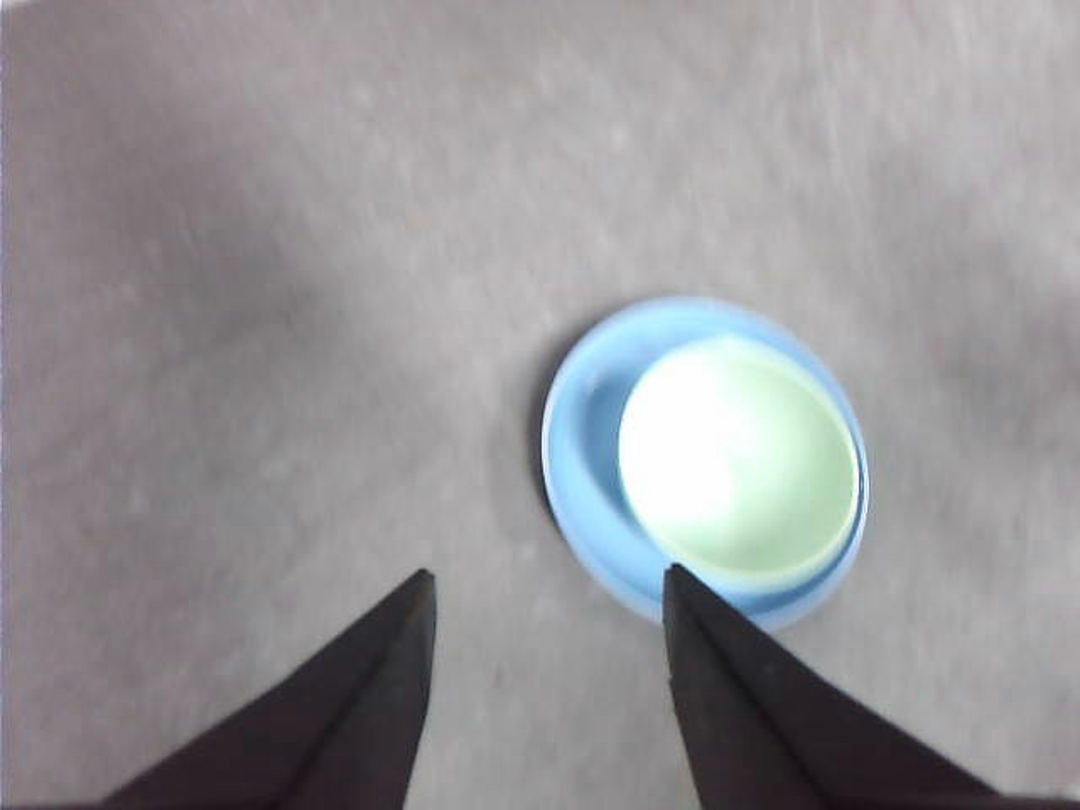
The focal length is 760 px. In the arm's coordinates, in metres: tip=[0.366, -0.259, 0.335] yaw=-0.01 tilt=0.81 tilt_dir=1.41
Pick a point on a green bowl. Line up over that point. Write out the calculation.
Green bowl: at (736, 448)
Going straight down, the gripper lands at: (466, 715)
Gap right in the picture ≈ 0.161 m
Gap up in the picture ≈ 0.155 m
Picture right, in the arm's axes = (cos(yaw), sin(yaw)) = (cos(-0.01), sin(-0.01)) = (1.000, -0.010)
Picture up, in the arm's axes = (-sin(yaw), cos(yaw)) = (0.010, 1.000)
Move = gap right × picture right + gap up × picture up = 0.161 × (1.000, -0.010) + 0.155 × (0.010, 1.000) = (0.163, 0.153) m
New position = tip + move = (0.366, -0.259) + (0.163, 0.153) = (0.529, -0.106) m
Distance to move = √(0.163² + 0.153²) = 0.224 m
Lined up already (within 0.02 m)? 0.224 ≥ 0.02, so no
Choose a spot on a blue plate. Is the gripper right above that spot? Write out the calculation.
Blue plate: at (598, 375)
Going straight down, the gripper lands at: (466, 715)
Gap right in the picture ≈ 0.071 m
Gap up in the picture ≈ 0.191 m
Picture right, in the arm's axes = (cos(yaw), sin(yaw)) = (cos(-0.01), sin(-0.01)) = (1.000, -0.010)
Picture up, in the arm's axes = (-sin(yaw), cos(yaw)) = (0.010, 1.000)
Move = gap right × picture right + gap up × picture up = 0.071 × (1.000, -0.010) + 0.191 × (0.010, 1.000) = (0.073, 0.190) m
New position = tip + move = (0.366, -0.259) + (0.073, 0.190) = (0.439, -0.069) m
Distance to move = √(0.073² + 0.190²) = 0.204 m
Lined up (within 0.02 m)? 0.204 ≥ 0.02, so no
